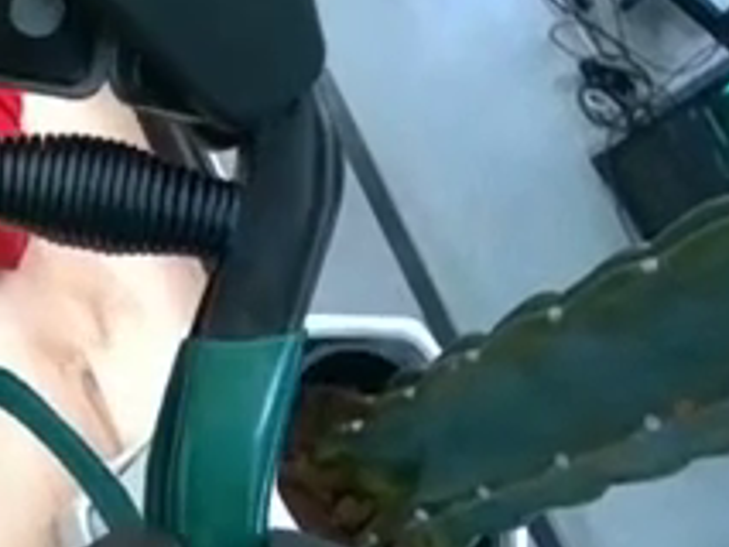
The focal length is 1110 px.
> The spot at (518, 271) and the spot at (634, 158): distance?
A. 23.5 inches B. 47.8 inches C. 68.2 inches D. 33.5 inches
A. 23.5 inches
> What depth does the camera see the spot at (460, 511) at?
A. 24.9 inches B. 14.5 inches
B. 14.5 inches
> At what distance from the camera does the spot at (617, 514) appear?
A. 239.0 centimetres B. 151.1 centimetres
A. 239.0 centimetres
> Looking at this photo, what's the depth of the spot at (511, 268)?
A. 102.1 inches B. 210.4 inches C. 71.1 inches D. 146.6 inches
A. 102.1 inches
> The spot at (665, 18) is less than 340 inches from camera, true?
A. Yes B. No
A. Yes
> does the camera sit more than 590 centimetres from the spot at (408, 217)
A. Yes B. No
B. No
